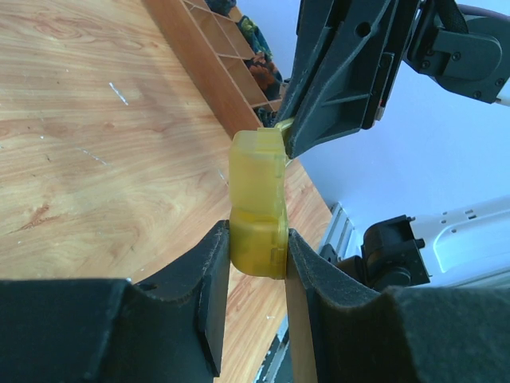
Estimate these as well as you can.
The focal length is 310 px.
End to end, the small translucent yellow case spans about 6.1 centimetres.
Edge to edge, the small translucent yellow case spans 2.0 centimetres.
